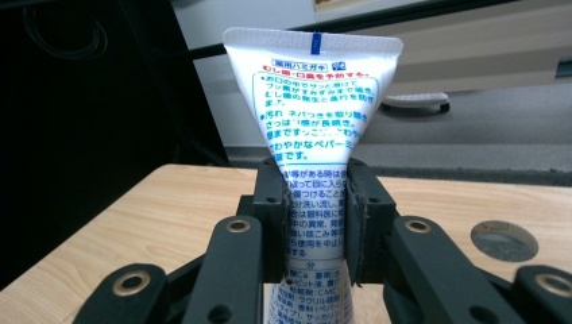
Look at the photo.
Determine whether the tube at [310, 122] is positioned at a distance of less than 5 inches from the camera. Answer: yes
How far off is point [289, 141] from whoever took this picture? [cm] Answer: roughly 9.5 centimetres
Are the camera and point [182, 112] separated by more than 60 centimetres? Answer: yes
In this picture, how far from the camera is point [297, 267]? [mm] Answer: roughly 91 millimetres
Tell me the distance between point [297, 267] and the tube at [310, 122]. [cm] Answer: roughly 4.7 centimetres
